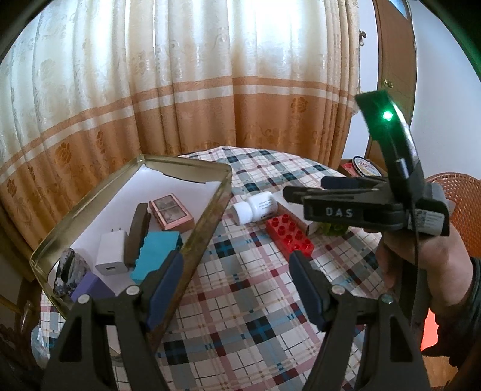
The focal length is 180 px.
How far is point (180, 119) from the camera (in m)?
0.51
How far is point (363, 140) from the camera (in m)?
1.02
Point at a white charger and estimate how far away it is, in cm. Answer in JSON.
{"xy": [111, 254], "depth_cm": 17.0}
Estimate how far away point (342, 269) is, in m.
0.18
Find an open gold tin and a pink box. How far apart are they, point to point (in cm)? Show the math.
Open gold tin: pixel (216, 207), depth ≈ 23.0 cm
Pink box: pixel (171, 212), depth ≈ 23.5 cm
Gap in the image plane ≈ 6.2 cm
Depth gap = 23.5 - 23.0 = 0.5 cm
Straight-line distance = √(gap in the image plane² + depth gap²) = √(6.2² + 0.5²) = 6.2 cm
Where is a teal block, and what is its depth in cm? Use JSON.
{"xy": [156, 252], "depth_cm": 16.7}
